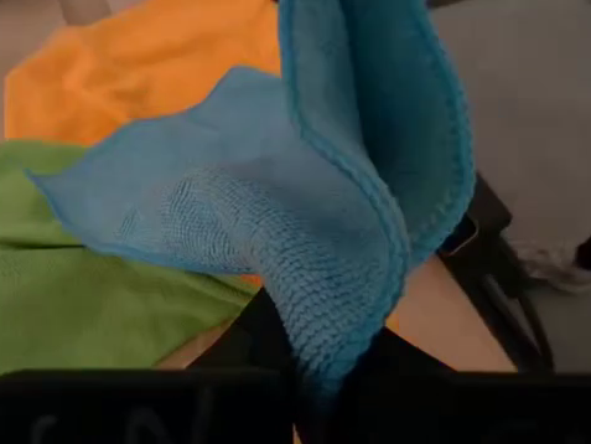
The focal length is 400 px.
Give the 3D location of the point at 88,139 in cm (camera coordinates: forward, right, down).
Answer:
(30.8, -16.6, -6.6)

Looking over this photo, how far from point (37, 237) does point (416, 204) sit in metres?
0.230

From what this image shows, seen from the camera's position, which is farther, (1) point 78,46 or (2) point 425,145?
(1) point 78,46

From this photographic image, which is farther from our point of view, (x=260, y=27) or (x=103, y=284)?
(x=260, y=27)

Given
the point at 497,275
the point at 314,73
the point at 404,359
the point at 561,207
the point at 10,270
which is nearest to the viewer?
the point at 404,359

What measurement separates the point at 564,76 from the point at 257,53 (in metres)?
1.683

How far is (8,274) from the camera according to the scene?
213 millimetres

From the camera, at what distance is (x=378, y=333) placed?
0.236 ft

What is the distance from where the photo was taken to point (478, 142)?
56.05 inches

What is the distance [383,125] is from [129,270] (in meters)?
0.197

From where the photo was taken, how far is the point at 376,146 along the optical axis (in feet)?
0.358

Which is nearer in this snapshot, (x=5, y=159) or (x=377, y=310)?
(x=377, y=310)

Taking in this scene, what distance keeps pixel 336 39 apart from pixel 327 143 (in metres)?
0.032

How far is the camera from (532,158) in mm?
1409

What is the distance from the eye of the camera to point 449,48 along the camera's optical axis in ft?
5.378

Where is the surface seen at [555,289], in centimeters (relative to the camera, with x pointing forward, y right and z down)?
(120.4, 74.5, 19.5)

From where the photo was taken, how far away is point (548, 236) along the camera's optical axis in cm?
127.1

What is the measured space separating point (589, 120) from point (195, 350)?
5.705ft

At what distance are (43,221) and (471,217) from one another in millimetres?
270

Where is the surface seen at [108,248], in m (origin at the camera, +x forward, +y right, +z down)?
(0.220, -0.106, 0.015)

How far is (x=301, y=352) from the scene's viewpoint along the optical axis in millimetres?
74

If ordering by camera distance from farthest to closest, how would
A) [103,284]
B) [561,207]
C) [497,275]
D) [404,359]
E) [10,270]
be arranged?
[561,207] > [497,275] > [103,284] > [10,270] > [404,359]

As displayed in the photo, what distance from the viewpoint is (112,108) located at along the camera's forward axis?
0.316 metres
